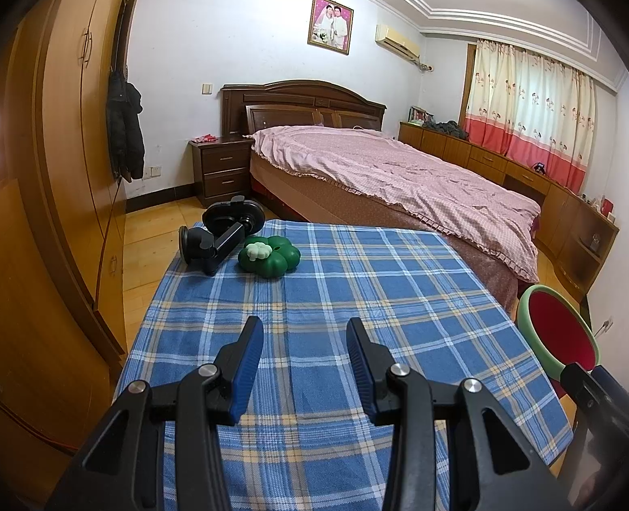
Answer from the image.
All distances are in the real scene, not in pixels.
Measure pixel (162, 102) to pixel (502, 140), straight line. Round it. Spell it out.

twelve feet

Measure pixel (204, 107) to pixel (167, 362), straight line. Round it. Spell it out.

seven feet

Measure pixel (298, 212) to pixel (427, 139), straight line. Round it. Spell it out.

eight feet

